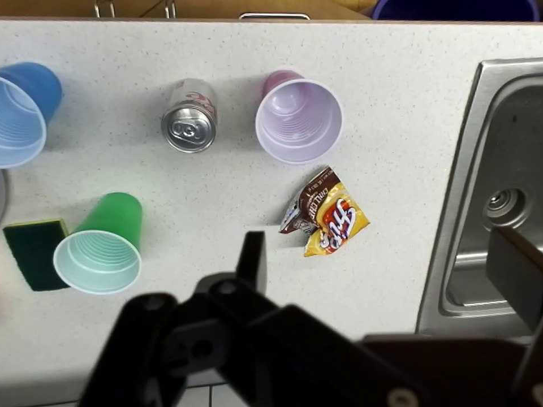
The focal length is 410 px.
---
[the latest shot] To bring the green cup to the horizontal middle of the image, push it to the right.
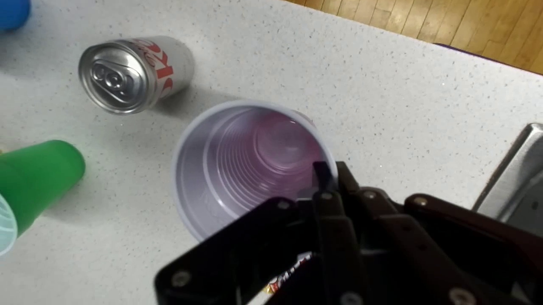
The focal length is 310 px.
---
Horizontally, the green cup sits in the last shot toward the left.
